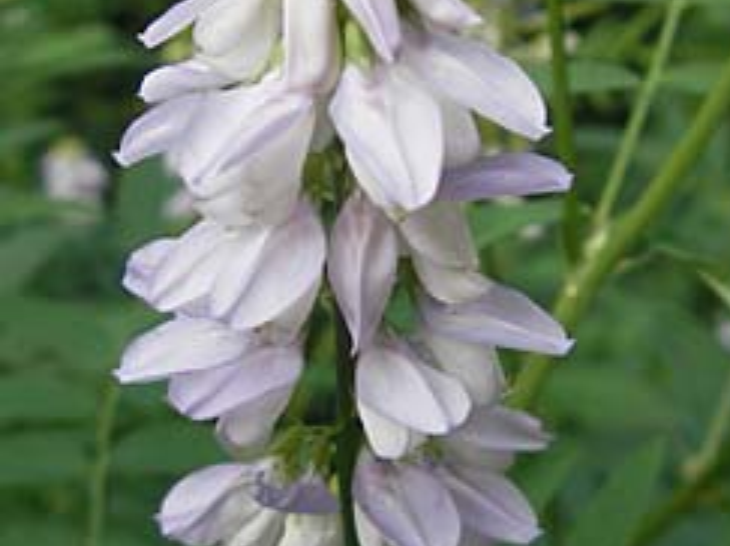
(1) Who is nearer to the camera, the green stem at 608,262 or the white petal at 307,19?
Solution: the white petal
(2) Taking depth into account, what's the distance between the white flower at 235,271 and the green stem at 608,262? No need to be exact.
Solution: 9 centimetres
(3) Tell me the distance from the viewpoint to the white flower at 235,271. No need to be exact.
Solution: 28 centimetres
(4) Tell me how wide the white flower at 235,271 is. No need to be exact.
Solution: 1 centimetre
